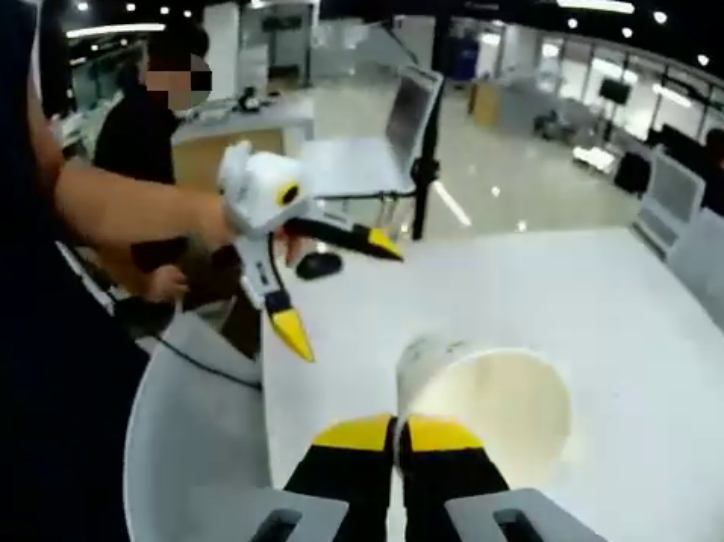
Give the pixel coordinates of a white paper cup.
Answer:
[496,397]

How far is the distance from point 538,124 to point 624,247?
4835 mm

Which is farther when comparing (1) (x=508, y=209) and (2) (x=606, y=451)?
(1) (x=508, y=209)

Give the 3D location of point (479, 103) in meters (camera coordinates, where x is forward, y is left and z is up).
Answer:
(4.587, -1.900, 2.816)

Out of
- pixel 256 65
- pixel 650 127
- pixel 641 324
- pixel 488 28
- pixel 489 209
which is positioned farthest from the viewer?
pixel 256 65

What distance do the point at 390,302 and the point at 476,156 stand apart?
12.092 ft

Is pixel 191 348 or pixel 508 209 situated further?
pixel 508 209

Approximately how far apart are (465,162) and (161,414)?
12.555ft

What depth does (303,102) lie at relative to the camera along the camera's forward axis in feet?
6.847

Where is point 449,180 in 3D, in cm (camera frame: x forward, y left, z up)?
(307.9, -86.9, 91.7)

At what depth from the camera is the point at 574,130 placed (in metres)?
4.053

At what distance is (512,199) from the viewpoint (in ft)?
9.415

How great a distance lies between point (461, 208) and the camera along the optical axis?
2.675 metres

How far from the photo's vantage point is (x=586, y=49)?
3232mm

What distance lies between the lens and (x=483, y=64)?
4411 mm

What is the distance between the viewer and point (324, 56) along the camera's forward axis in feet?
16.746

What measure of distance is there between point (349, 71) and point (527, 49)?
3.316 meters

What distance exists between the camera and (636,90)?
3.011 metres
